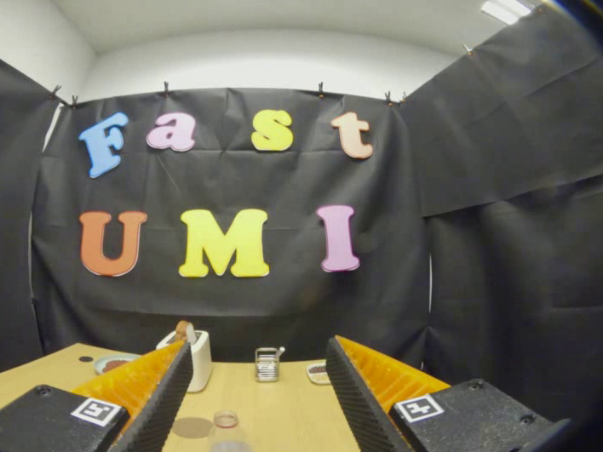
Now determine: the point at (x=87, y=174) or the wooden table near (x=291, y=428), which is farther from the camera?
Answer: Looks like the point at (x=87, y=174).
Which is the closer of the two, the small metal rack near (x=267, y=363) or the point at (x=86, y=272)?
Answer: The small metal rack near (x=267, y=363), it seems.
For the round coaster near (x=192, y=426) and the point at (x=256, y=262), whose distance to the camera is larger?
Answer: the point at (x=256, y=262)
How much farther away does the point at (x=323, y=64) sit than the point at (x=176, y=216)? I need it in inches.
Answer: Around 24.3 inches, I think.
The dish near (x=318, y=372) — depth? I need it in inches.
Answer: 27.8 inches, roughly.
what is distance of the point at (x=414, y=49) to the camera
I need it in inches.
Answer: I'd estimate 73.1 inches.
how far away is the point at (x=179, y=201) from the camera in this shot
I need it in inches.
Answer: Looks like 41.4 inches.
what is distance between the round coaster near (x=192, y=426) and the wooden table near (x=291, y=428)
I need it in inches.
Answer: Just about 8.5 inches.
